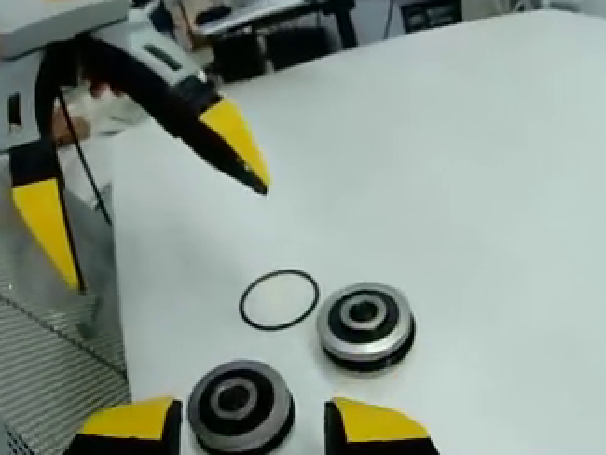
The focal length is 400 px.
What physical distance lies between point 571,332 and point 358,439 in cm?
13.4

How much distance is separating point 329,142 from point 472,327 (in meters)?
0.229

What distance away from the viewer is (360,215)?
259 millimetres

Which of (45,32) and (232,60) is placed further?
(232,60)

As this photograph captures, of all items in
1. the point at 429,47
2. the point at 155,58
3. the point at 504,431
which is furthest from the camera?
the point at 429,47

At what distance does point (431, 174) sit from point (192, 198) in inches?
7.59

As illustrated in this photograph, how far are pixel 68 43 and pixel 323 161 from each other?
21.9 centimetres

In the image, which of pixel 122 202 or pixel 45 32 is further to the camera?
pixel 122 202

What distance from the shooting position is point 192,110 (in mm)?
175

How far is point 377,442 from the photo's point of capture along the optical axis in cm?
8.1

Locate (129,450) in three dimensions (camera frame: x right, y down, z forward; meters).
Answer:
(-0.038, 0.053, 0.074)

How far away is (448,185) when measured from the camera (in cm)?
26.6

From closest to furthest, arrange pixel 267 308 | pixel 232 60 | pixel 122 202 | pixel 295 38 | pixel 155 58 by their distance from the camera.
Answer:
pixel 155 58 < pixel 267 308 < pixel 122 202 < pixel 295 38 < pixel 232 60

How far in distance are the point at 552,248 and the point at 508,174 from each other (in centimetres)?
8.4

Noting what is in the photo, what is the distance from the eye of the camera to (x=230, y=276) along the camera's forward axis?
233 mm

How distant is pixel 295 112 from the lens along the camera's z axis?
43.9cm

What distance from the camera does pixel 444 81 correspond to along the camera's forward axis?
443mm

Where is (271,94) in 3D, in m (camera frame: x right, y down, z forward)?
(-0.041, -0.182, 0.516)

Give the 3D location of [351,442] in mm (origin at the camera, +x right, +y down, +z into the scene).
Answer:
(13, 50, 83)

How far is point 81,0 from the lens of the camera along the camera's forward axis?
0.471 ft

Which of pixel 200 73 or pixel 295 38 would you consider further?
pixel 295 38

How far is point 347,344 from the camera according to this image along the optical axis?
0.157 metres

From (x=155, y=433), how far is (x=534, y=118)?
1.275 feet
